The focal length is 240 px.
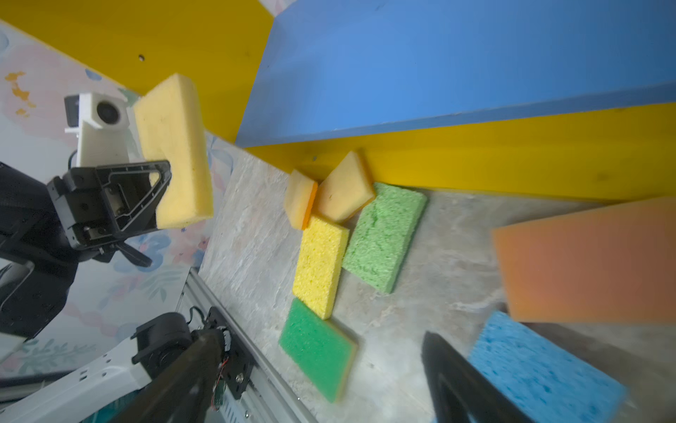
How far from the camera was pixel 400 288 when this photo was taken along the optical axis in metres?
0.273

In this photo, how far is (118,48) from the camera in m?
0.253

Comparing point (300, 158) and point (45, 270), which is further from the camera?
point (300, 158)

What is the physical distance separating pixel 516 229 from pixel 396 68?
15.6 centimetres

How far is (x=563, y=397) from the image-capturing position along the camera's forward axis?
0.512ft

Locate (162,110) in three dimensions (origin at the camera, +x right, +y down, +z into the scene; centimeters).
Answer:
(-13.6, -8.2, 20.5)

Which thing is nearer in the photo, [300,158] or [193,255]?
[300,158]

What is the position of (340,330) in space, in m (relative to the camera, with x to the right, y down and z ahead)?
(0.027, 0.146, 0.309)

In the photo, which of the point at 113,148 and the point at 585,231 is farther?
the point at 113,148

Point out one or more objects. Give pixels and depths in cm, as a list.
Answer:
- flat orange sponge [584,259]: 16.4 cm

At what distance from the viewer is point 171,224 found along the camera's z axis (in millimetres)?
214

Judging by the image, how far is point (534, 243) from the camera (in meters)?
0.184

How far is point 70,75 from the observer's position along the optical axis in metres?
0.475

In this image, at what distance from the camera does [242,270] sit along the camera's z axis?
51.4 centimetres

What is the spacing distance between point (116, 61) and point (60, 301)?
258mm

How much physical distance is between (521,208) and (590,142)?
0.065 metres

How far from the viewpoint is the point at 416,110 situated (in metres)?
0.155

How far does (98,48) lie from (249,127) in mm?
163
